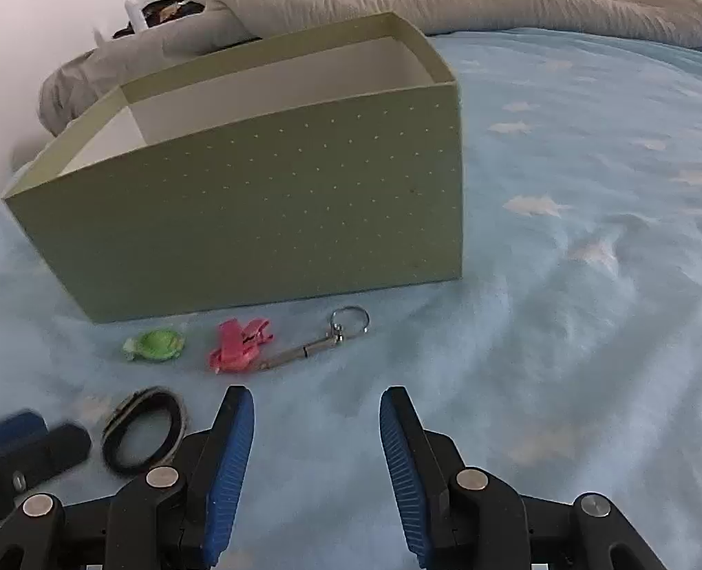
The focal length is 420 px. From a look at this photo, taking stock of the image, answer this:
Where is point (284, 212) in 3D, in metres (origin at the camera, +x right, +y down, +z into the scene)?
(-0.029, -0.032, 0.181)

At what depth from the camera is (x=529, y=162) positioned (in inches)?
11.20

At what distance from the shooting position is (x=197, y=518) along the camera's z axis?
6.7cm

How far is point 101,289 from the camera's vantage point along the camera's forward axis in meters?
0.219

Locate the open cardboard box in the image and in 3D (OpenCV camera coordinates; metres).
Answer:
(260, 216), at (-0.040, -0.030, 0.183)

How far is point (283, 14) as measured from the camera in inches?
23.98

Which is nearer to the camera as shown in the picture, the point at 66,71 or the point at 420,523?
the point at 420,523

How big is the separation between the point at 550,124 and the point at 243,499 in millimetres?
357

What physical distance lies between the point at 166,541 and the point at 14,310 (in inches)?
12.98

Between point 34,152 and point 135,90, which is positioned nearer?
point 135,90

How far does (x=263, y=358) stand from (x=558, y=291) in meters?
0.152

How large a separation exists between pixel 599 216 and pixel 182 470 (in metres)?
0.261

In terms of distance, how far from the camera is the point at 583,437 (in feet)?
0.460

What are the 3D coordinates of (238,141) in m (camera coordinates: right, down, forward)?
(-0.044, -0.057, 0.157)

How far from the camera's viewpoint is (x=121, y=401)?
0.192m

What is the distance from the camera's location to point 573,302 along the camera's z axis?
0.629 ft

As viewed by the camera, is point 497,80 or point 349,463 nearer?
point 349,463

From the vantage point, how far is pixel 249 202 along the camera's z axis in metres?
0.177
